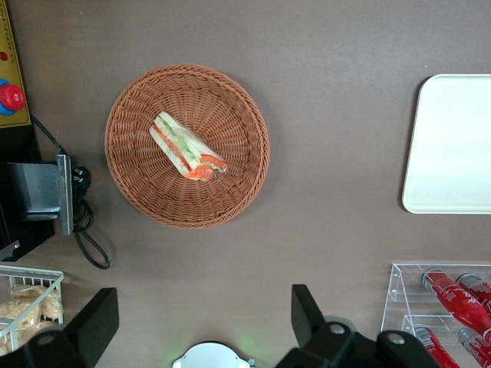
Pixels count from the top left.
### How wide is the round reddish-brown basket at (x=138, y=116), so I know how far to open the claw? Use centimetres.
Around 29.0 cm

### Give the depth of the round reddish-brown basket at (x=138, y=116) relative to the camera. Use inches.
Around 21.4 in

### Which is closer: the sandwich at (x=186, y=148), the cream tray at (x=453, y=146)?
The sandwich

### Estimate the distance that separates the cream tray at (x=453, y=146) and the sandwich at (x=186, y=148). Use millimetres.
Around 500 mm

